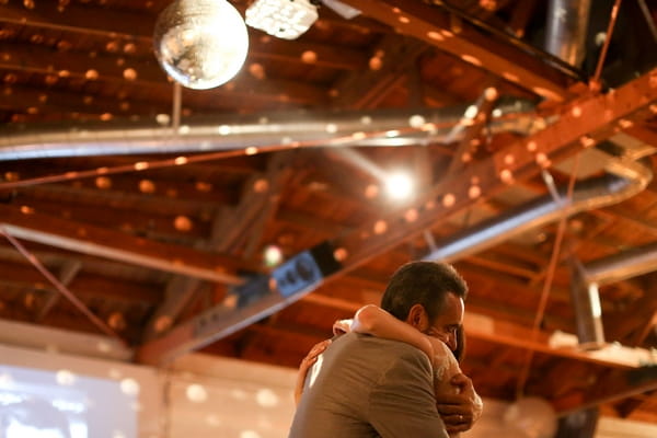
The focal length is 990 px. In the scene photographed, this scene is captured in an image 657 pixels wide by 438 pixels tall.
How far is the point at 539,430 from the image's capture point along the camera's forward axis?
7.65 metres

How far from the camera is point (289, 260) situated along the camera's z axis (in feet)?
17.8

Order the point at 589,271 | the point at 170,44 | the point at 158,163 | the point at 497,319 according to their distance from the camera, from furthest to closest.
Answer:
the point at 497,319
the point at 589,271
the point at 158,163
the point at 170,44

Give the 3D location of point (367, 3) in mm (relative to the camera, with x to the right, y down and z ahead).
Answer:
(135, -746, 3428)

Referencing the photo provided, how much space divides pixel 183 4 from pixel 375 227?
8.75 ft

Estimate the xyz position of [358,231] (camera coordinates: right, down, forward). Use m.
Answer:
(0.16, 0.07, 5.15)

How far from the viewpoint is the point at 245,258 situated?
5805 mm

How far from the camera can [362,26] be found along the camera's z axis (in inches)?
185

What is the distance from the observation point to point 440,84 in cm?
566

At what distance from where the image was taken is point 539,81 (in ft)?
13.1

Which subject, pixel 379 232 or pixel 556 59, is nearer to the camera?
pixel 556 59

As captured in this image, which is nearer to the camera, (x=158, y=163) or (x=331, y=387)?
(x=331, y=387)

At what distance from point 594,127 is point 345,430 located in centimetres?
282

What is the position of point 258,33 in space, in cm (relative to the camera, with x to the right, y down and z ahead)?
(-34, -90, 481)

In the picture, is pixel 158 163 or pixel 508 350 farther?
pixel 508 350

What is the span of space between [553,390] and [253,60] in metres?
4.75

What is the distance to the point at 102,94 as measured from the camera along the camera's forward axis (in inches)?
202

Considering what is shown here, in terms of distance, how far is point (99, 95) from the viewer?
16.8ft

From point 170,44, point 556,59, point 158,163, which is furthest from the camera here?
point 158,163

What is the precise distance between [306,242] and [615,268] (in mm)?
2082

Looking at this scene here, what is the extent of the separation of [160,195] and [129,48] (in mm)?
1372

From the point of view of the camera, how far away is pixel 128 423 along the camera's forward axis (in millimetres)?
6250

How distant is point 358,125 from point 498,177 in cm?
67
